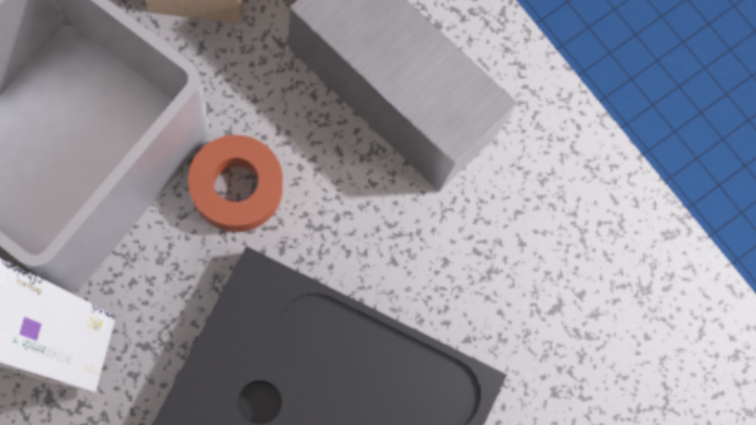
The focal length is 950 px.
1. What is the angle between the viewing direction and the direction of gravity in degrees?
17
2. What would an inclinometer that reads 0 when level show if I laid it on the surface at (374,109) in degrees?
90
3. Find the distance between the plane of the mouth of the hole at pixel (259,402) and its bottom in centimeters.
1.7
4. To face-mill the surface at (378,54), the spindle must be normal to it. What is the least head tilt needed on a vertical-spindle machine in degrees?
0
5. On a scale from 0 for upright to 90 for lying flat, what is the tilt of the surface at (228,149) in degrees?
89
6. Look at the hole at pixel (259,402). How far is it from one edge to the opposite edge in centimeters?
2.9
